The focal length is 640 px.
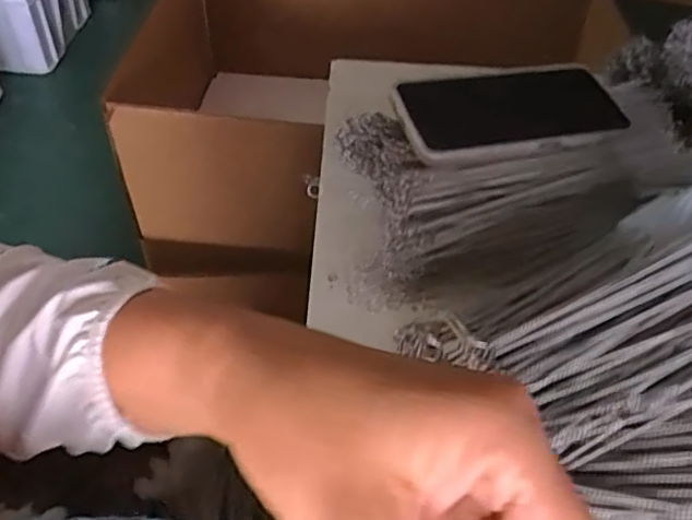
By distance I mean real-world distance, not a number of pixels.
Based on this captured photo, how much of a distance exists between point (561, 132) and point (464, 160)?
7.7 cm

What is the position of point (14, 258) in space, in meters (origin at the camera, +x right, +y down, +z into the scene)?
(-0.141, -0.001, 0.274)

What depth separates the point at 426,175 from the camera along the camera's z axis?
0.41m

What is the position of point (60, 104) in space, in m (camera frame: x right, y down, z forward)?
(-0.873, -0.476, 1.967)

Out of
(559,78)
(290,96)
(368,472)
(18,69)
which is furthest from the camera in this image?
(18,69)

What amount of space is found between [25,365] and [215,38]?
3.084 feet

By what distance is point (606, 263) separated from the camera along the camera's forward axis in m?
0.35

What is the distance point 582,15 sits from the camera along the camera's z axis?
99.3 cm

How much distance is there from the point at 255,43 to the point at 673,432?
93.9 centimetres

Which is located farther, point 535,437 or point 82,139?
point 82,139

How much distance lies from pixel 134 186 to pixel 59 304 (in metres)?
0.51

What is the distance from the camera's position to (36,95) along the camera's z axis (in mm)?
1954

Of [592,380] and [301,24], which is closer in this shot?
[592,380]

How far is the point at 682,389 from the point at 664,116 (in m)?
0.26

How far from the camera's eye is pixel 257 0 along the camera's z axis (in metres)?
1.00

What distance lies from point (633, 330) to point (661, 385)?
1.12 inches

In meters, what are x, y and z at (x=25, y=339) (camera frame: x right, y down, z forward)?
(-0.116, 0.029, 0.232)

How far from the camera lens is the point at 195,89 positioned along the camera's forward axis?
117.3cm

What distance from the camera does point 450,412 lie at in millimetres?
158

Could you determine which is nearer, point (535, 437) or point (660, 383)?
point (535, 437)

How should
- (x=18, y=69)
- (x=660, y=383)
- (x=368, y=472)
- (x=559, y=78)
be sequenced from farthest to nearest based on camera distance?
(x=18, y=69) → (x=559, y=78) → (x=660, y=383) → (x=368, y=472)

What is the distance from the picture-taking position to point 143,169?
697mm

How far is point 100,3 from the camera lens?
7.187ft
